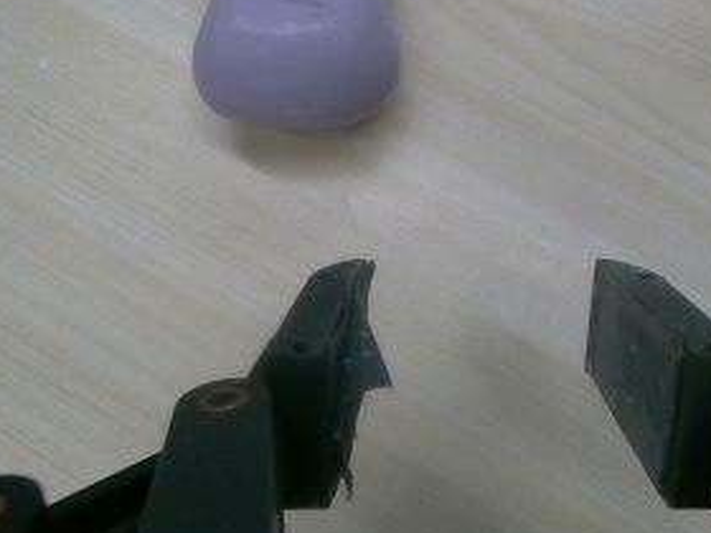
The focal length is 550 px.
Along the camera's viewing axis, the lilac bar at (300, 44) is 0.13m out.
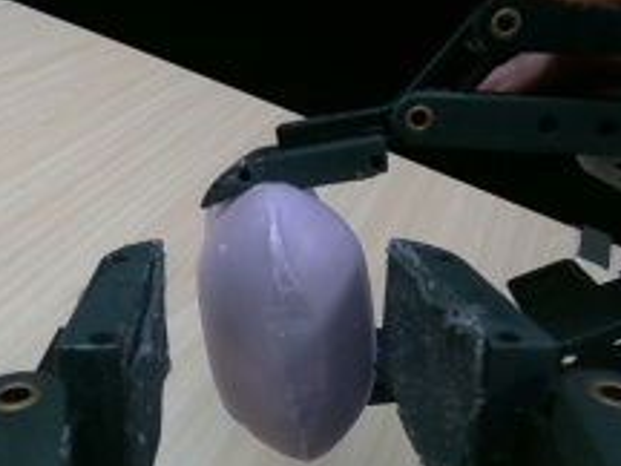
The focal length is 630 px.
Along the camera's viewing axis, the spot at (596, 306) is 0.14m out.
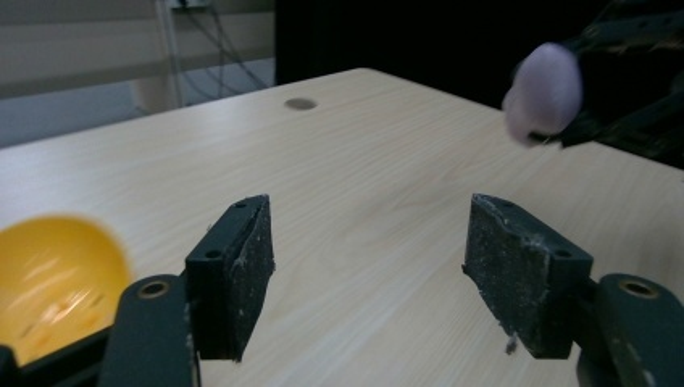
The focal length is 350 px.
Along the camera's viewing axis, the soap at (546, 89) is 0.20m out.
